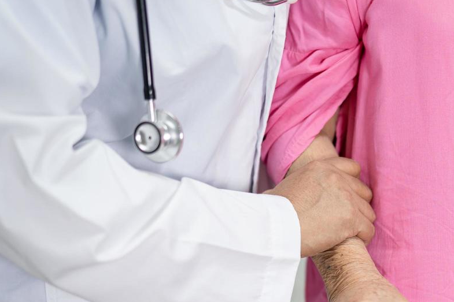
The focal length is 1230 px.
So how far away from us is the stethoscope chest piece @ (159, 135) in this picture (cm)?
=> 107.4 cm
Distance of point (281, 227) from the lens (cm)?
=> 107.6 cm
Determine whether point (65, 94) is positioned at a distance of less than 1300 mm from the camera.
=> Yes
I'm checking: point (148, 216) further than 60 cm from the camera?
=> Yes
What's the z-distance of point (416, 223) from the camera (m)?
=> 1.156 m
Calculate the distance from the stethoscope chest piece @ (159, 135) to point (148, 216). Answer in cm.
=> 9.1 cm
